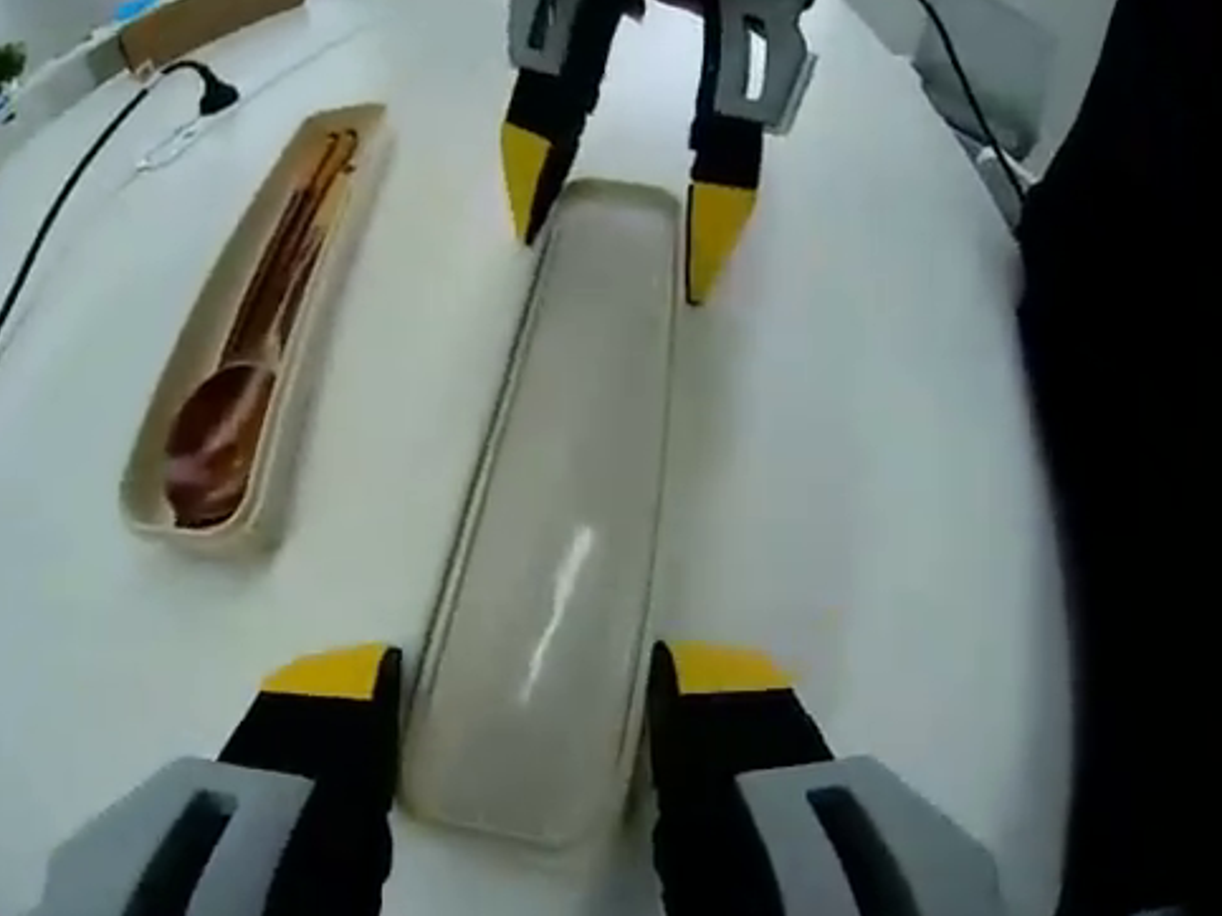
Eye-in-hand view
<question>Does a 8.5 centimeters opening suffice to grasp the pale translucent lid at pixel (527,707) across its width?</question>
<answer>yep</answer>
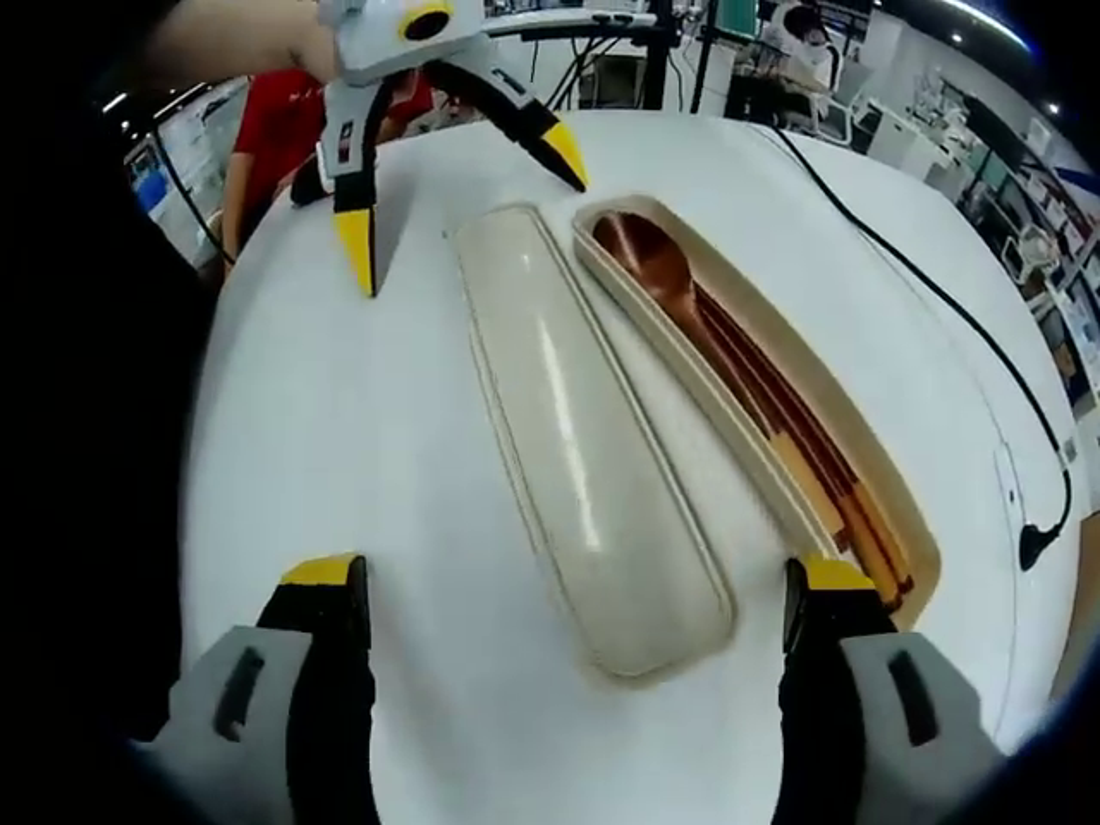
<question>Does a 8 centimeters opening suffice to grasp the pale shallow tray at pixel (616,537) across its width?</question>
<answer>yep</answer>
